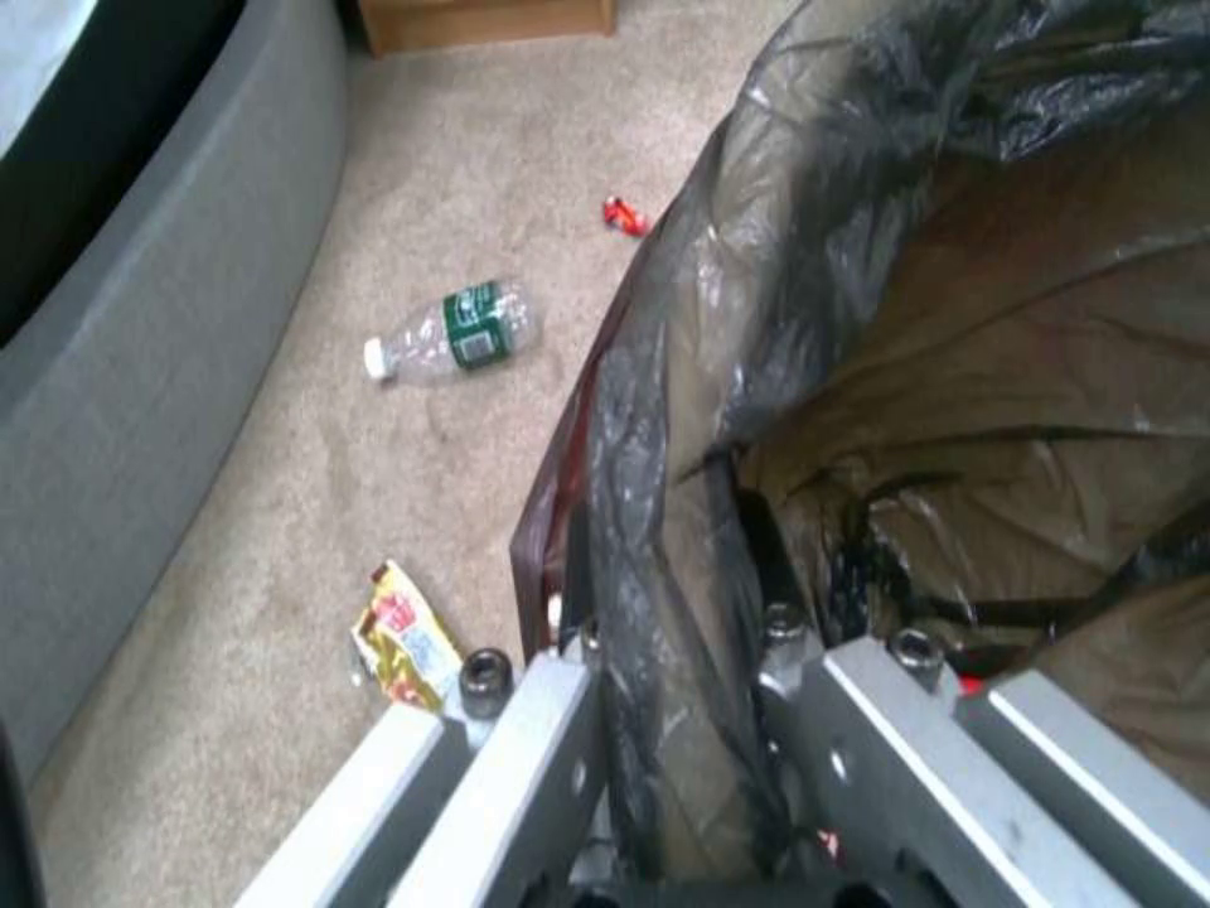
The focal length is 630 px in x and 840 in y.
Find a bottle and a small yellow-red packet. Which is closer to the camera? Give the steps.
Bottle: at (485, 323), depth ~ 67.5 cm
Small yellow-red packet: at (405, 647), depth ~ 54.1 cm
Compare the depths: 54.1 < 67.5
Answer: small yellow-red packet
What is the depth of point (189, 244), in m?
0.588
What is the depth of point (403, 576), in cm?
57.5
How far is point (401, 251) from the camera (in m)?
0.827
